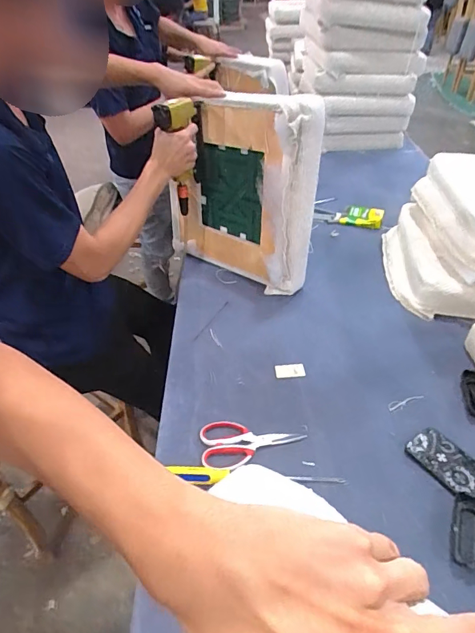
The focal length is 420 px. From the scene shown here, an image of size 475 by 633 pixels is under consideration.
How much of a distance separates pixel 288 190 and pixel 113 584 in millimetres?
1254

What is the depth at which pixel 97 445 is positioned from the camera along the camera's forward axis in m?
0.25

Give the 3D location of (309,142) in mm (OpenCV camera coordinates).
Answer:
(152, -371, 903)

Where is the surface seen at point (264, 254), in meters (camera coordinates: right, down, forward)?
(0.072, -0.164, 1.125)

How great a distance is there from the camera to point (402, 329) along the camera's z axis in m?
1.02

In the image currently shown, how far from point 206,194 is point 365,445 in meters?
0.76

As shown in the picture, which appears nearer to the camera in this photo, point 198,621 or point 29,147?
point 198,621

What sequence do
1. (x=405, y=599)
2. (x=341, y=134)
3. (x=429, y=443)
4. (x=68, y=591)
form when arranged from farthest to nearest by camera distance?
(x=341, y=134) > (x=68, y=591) > (x=429, y=443) > (x=405, y=599)

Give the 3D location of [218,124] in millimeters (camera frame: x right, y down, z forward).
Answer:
(-44, -454, 1003)

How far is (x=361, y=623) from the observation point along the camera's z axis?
0.19 meters

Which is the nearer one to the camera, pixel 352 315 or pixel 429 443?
pixel 429 443

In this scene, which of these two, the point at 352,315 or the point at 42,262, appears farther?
the point at 352,315

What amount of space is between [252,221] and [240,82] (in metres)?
0.59

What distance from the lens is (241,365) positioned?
0.95 meters

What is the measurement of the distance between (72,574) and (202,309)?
940mm

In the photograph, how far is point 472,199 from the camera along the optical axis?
1311 mm

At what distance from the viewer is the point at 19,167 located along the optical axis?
68.9cm

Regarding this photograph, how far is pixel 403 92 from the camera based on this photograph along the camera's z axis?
69.71 inches

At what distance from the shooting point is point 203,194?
3.856ft

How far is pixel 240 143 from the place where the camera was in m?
0.99

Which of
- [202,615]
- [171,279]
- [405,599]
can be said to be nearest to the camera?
[202,615]

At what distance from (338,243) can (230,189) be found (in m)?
0.42

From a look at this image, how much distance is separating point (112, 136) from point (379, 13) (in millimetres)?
1105
